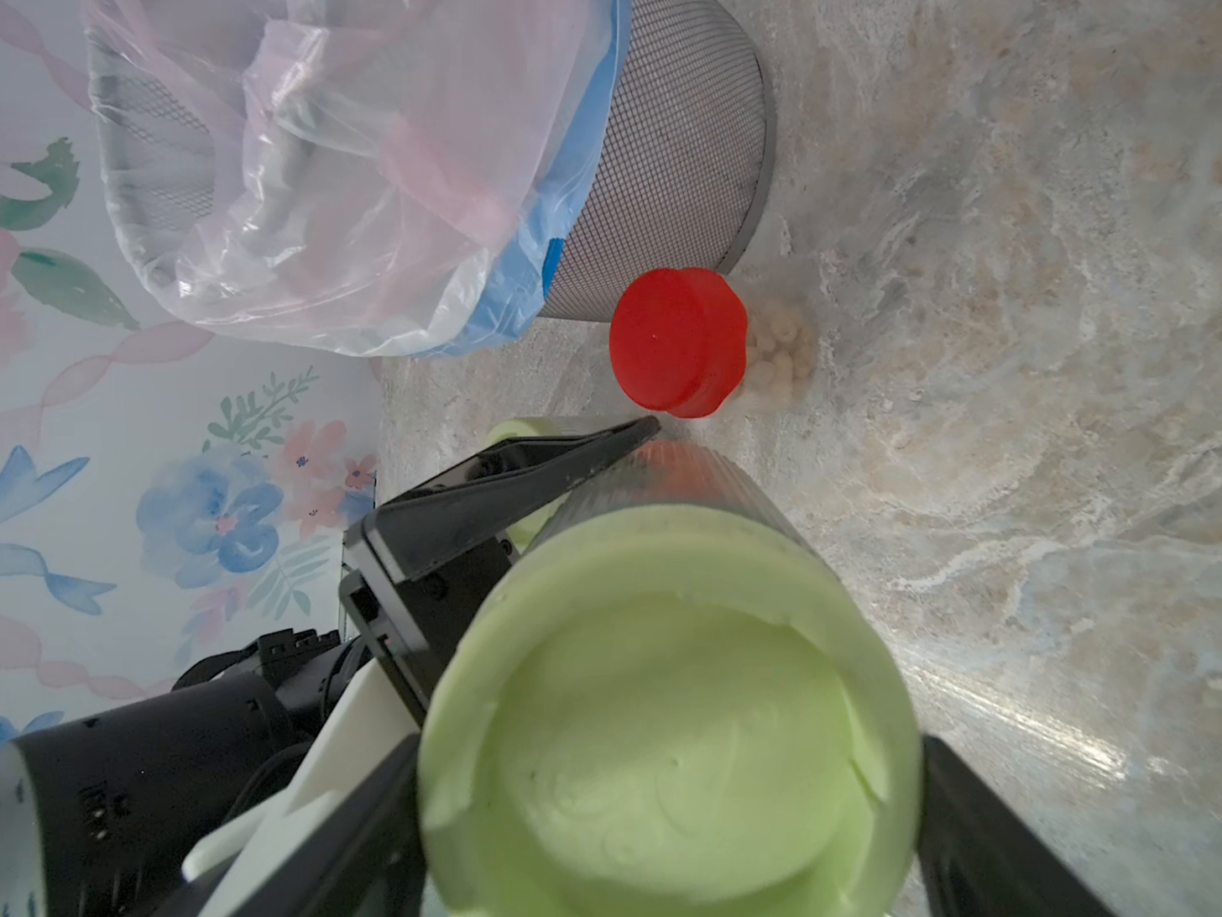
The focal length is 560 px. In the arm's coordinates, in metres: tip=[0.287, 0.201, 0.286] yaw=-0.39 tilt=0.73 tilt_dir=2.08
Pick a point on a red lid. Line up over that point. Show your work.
Red lid: at (676, 354)
Where the gripper would land: (686, 765)
Error right in the image ≈ -0.109 m
Error up in the image ≈ 0.085 m
Image right, in the arm's axes = (cos(yaw), sin(yaw)) = (cos(-0.39), sin(-0.39)) = (0.925, -0.380)
Image up, in the arm's axes = (-sin(yaw), cos(yaw)) = (0.380, 0.925)
Move = error right · image right + error up · image up = -0.109 · (0.925, -0.380) + 0.085 · (0.380, 0.925) = (-0.069, 0.120) m
New position = tip + move = (0.287, 0.201) + (-0.069, 0.120) = (0.218, 0.321) m
Distance to move = √((-0.069)² + 0.120²) = 0.138 m
Lined up before the move (within 0.02 m)? 0.138 ≥ 0.02, so no
